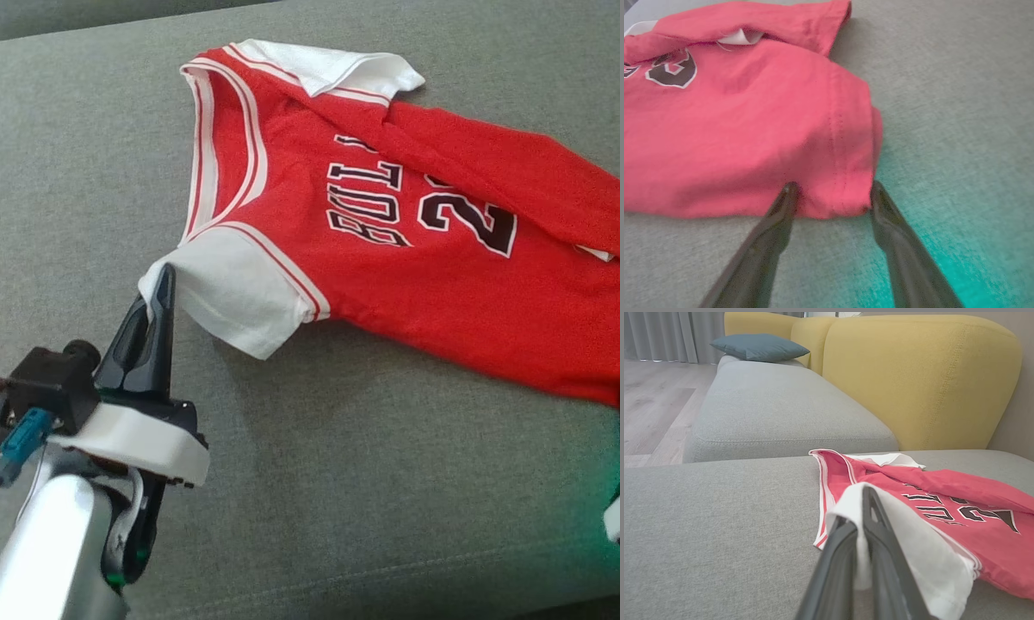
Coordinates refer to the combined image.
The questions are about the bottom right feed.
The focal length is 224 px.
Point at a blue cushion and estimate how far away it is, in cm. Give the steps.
Position in the image: (759, 347)
Endpoints: (710, 343), (809, 351)
Apparent size = √((809 − 710)² + (351 − 343)²) = 99 px
Physical size ≈ 65.1 cm
Distance from the camera = focal length × physical size ÷ apparent size = 224 × 65.1 ÷ 99 = 147.3 cm
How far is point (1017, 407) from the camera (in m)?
0.701
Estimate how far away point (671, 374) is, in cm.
214.9
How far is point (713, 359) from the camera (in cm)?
288.7
